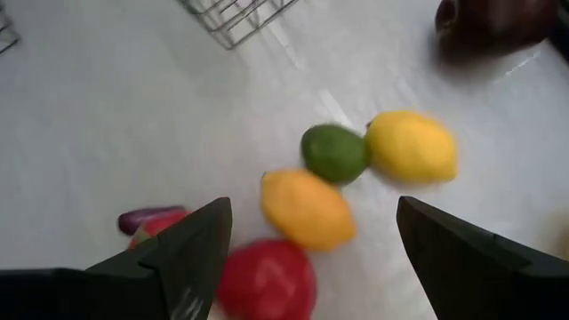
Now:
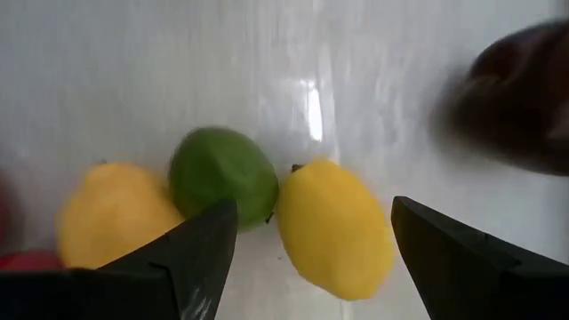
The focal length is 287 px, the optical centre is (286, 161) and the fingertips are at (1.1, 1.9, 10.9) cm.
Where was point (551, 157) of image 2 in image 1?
[504, 42]
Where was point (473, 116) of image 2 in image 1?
[452, 46]
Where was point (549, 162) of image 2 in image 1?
[506, 45]
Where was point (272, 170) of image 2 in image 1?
[357, 136]
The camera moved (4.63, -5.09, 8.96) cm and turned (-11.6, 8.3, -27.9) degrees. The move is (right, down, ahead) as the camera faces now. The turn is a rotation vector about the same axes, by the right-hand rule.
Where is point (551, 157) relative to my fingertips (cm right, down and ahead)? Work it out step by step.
In image 1: (504, 42)
Lens distortion: small
With the camera's turn undone = (504, 42) rotated by (11.6, -8.3, 27.9) degrees = (498, 94)
Parallax in y = 94 − 157 = -63 px
Pixels from centre = 94 − 161 = -67 px
Depth = (focal length × move down − pixels from centre × move ahead) / parallax = (287 × (-5.09) − (-67) × 8.96) / (-63) = (-1460.83 − (-600.32)) / (-63) = -860.51 / (-63) = 13.7 cm
Right of the camera ≈ 12.8 cm
Down from the camera ≈ -0.2 cm
From the fingertips = (right, down, depth) − fingertips = (12.8, -0.2, 13.7) − (1.1, 1.9, 10.9) = (11.7, -2.1, 2.8) cm
Is that point where the fingertips would close? no
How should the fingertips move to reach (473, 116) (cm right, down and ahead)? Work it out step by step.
In image 1: (452, 46)
Lens distortion: small
With the camera's turn undone = (452, 46) rotated by (11.6, -8.3, 27.9) degrees = (458, 72)
Parallax in y = 72 − 116 = -44 px
Pixels from centre = 72 − 161 = -89 px
Depth = (focal length × move down − pixels from centre × move ahead) / parallax = (287 × (-5.09) − (-89) × 8.96) / (-44) = (-1460.83 − (-797.44)) / (-44) = -663.39 / (-44) = 15.1 cm
Right of the camera = (x − centre x) × depth / focal length = (473 − 286) × 15.1 / 287 = 9.8 cm
Down from the camera = (y − centre y) × depth / focal length = (116 − 161) × 15.1 / 287 = -2.4 cm
From the fingertips = (right, down, depth) − fingertips = (9.8, -2.4, 15.1) − (1.1, 1.9, 10.9) = (8.7, -4.3, 4.2) cm
Is that point where the fingertips would close? no
